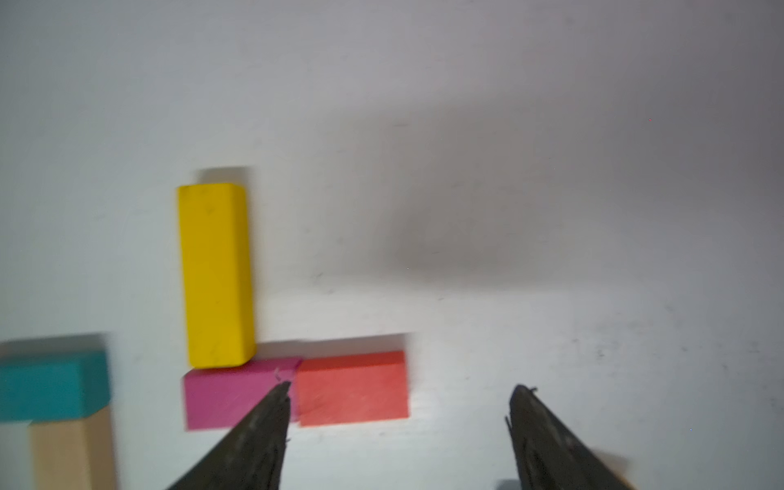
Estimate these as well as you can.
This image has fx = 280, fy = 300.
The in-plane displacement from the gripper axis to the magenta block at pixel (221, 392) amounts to 9.5 cm to the left and 4.2 cm down.
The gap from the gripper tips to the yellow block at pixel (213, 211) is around 12.5 cm.
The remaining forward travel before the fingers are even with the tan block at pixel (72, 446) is 2.3 cm.
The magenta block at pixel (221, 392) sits 11.0 cm from the gripper's fingertips.
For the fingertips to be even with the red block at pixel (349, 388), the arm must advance 3.7 cm.
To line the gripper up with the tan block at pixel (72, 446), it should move 17.6 cm to the left and 6.8 cm down.
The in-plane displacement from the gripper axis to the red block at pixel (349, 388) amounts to 2.8 cm to the left and 4.2 cm down.
